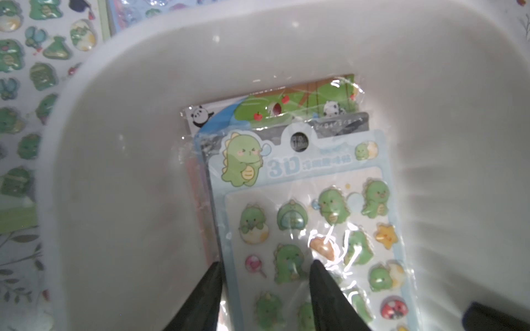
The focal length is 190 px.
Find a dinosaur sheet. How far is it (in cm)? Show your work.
Pixel: (304, 218)
Opposite edges: (219, 245), (398, 218)
Span in the image = √((398 - 219)² + (245 - 218)²) = 181 px
Actual span ≈ 8.3 cm
Distance from the camera = focal length × actual span / span in the image = 190 × 8.3 / 181 = 8.7 cm
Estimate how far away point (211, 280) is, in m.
0.078
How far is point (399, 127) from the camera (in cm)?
9.7
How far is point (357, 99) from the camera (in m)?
0.093
